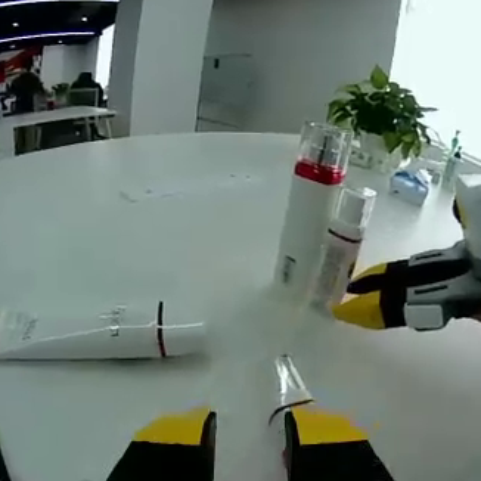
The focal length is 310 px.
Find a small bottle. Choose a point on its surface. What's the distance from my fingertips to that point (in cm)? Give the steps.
Where the fingertips would meet: pixel (239, 386), depth ≈ 12.4 cm
Small bottle: pixel (354, 205), depth ≈ 23.6 cm
Forward = object depth - fingertip depth = 23.6 - 12.4 = 11.2 cm
Right of the fingertips ≈ 9.0 cm
Down from the fingertips ≈ -9.9 cm
Distance = √(forward² + right² + down²) = √(11.2² + 9.0² + (-9.9)²) = 17.4 cm
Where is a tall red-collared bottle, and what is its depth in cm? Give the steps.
Location: (315, 183)
Edge pixels: (288, 206), (331, 215)
Size in the image = √((331 - 288)² + (215 - 206)²) = 44 px
Physical size ≈ 3.8 cm
Depth = focal length × physical size / size in the image = 310 × 3.8 / 44 = 26.8 cm
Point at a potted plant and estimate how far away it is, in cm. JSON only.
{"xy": [376, 108], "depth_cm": 89.6}
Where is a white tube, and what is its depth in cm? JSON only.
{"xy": [124, 331], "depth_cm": 19.9}
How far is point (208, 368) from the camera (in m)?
0.216
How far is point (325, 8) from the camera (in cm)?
198.1
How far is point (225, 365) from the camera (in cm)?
22.1
